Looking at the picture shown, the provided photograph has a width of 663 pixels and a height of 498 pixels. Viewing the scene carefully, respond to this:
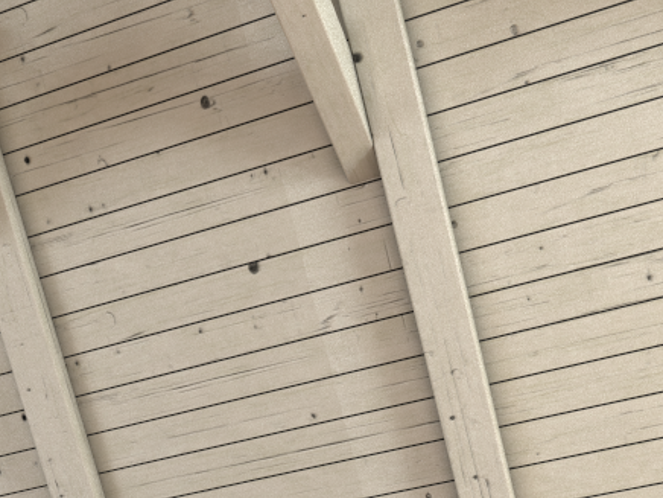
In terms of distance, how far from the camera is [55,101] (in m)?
1.97

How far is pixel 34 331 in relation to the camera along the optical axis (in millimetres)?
1961

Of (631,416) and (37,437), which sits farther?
(37,437)

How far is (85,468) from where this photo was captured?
1966 mm

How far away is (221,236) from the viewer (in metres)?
1.94

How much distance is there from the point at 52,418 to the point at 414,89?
0.69m

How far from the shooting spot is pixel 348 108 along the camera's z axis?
5.91ft

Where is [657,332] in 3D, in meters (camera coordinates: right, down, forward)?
(0.43, 0.11, 1.84)

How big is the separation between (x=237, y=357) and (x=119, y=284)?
0.21m

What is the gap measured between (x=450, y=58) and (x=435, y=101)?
6 centimetres

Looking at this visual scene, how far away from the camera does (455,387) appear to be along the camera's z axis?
1.85 metres

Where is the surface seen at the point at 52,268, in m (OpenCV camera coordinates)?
(-0.41, 0.02, 1.99)

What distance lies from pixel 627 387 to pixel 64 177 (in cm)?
84

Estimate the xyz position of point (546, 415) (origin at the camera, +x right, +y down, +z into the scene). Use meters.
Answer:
(0.29, 0.23, 1.88)

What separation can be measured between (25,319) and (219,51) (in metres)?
0.47

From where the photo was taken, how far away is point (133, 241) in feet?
6.44

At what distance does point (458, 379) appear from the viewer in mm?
1853

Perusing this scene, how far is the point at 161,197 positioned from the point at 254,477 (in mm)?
426

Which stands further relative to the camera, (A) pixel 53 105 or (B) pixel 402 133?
(A) pixel 53 105

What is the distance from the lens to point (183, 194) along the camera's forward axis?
1.94 meters
